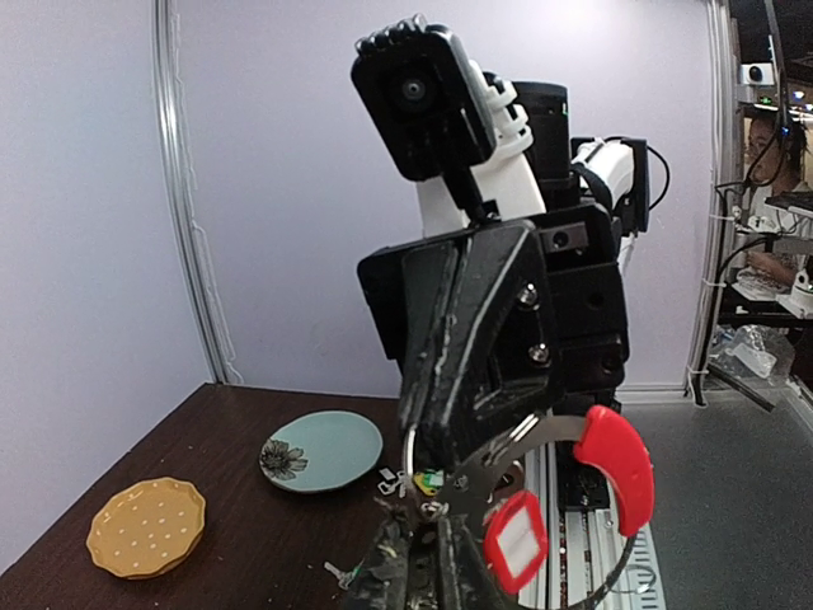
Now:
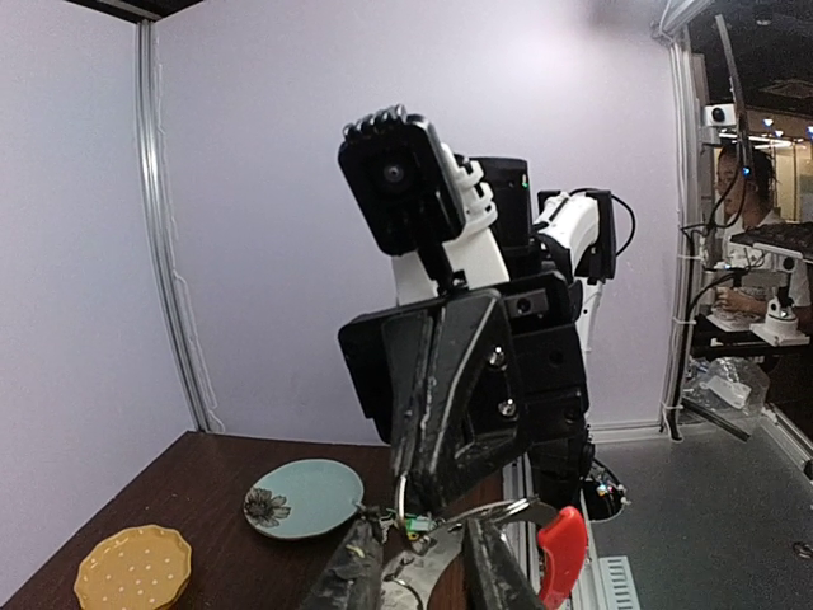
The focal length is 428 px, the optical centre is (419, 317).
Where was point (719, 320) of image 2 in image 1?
[744, 289]
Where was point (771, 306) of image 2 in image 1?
[799, 278]
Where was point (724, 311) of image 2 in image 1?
[750, 281]
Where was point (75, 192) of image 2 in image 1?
[91, 143]
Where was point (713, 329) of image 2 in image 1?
[738, 298]
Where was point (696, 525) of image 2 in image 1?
[719, 494]
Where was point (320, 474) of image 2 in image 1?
[339, 426]
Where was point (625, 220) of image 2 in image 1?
[660, 173]
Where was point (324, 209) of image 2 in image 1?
[348, 155]
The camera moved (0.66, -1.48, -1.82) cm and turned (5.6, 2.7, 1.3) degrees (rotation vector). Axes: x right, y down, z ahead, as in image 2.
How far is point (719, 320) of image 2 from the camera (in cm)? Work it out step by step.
Same point in image 1: (744, 289)
Lens distortion: too large to triangulate
Depth by eye ~ 121.4 cm
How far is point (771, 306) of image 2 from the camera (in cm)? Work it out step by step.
Same point in image 1: (799, 278)
Lens distortion: too large to triangulate
Depth by eye ~ 97.9 cm
